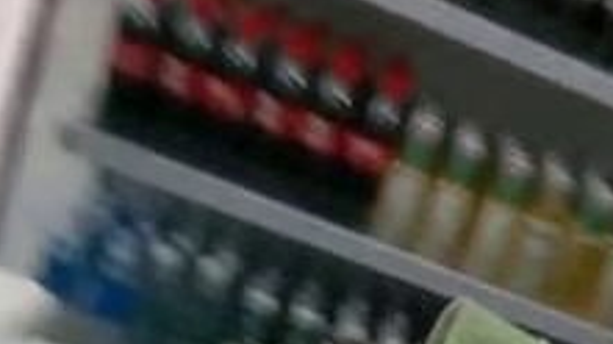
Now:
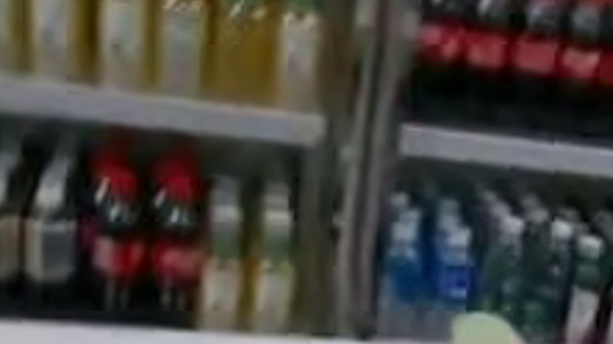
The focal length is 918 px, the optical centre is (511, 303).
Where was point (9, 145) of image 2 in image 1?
[359, 294]
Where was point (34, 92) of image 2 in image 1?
[415, 268]
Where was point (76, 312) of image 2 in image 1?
out of view
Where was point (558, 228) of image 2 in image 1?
out of view
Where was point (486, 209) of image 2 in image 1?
out of view
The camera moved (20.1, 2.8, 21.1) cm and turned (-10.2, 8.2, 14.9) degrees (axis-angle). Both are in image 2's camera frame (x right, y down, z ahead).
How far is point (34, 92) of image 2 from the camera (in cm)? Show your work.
In image 1: (415, 268)
Lens distortion: small
Without the rotation = (415, 268) rotated by (10.2, -8.2, -14.9) degrees = (249, 145)
Shift in x = 249 - 34 = 215 px
Pixels from centre = 249 - 511 = -262 px
Depth = (focal length * move right - pixels from centre * move ahead) / shift = (918 * 20.1 - (-262) * 21.1) / 215 = (18451.8 - (-5528.2)) / 215 = 23980 / 215 = 111.5 cm
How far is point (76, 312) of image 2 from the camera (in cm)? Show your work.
In image 1: out of view, so can't triangulate
Depth ~ 123.5 cm
